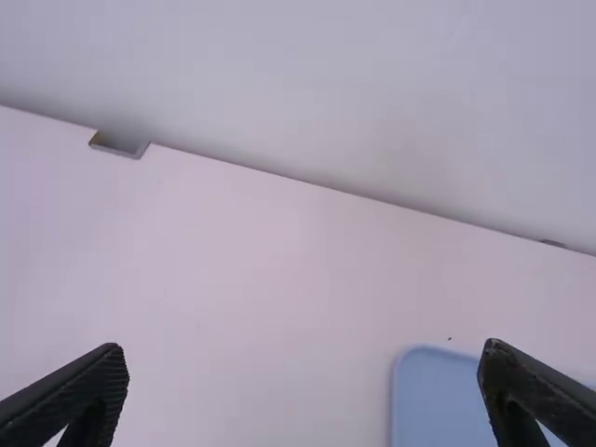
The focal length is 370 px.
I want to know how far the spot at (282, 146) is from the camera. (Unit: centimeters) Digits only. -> 44.8
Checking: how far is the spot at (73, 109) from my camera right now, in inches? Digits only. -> 18.1
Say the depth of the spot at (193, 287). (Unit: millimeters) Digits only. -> 356
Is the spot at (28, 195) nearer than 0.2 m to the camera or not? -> no
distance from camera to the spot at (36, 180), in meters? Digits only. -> 0.394
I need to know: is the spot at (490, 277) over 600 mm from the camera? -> no
